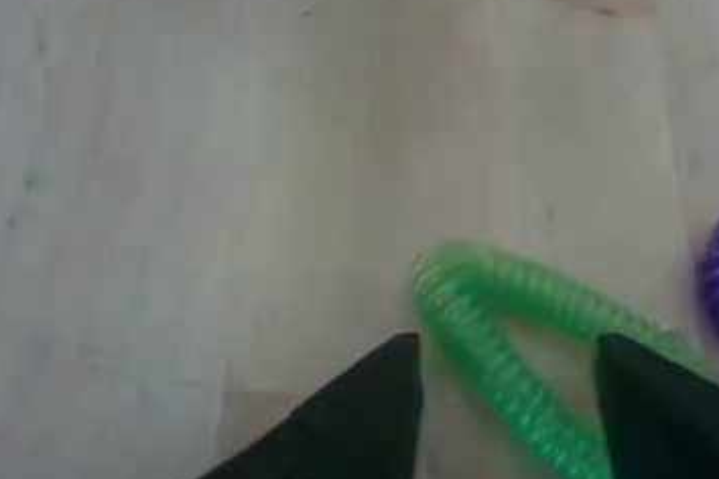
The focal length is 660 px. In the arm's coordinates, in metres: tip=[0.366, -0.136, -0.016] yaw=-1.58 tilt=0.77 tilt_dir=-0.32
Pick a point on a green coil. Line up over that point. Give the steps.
Green coil: at (474, 281)
Spot straight below the gripper: (510, 359)
Error right in the picture ≈ -0.008 m
Error up in the picture ≈ 0.012 m
Picture right, in the arm's axes = (cos(yaw), sin(yaw)) = (cos(-1.58), sin(-1.58)) = (-0.009, -1.000)
Picture up, in the arm's axes = (-sin(yaw), cos(yaw)) = (1.000, -0.009)
Move = error right * picture right + error up * picture up = -0.008 * (-0.009, -1.000) + 0.012 * (1.000, -0.009) = (0.012, 0.008) m
New position = tip + move = (0.366, -0.136) + (0.012, 0.008) = (0.378, -0.128) m
Length of the move = sqrt(0.012^2 + 0.008^2) = 0.014 m
Lined up before moving (within 0.02 m)? 0.014 < 0.02, so yes
